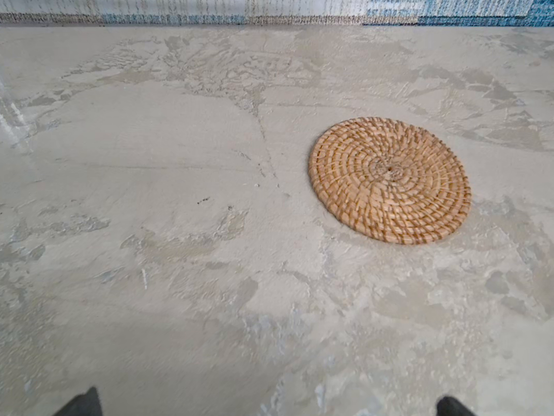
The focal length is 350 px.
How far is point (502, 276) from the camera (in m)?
0.194
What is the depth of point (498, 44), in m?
0.347
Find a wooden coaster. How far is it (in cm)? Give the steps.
Position in the image: (390, 181)
Edges: (310, 155), (469, 205)
Apparent size = √((469 - 310)² + (205 - 155)²) = 167 px
Physical size ≈ 10.8 cm
Distance = focal length · physical size / apparent size = 350 · 10.8 / 167 = 22.6 cm
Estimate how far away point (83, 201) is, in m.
0.215
